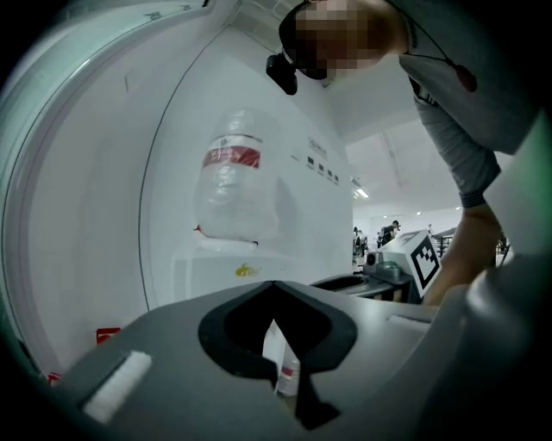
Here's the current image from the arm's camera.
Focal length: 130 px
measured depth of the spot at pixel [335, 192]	108.8 cm
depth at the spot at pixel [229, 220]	30.8 cm
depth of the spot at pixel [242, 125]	32.6 cm
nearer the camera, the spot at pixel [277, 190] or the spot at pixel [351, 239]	the spot at pixel [277, 190]
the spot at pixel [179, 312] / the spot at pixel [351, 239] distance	147.7 cm
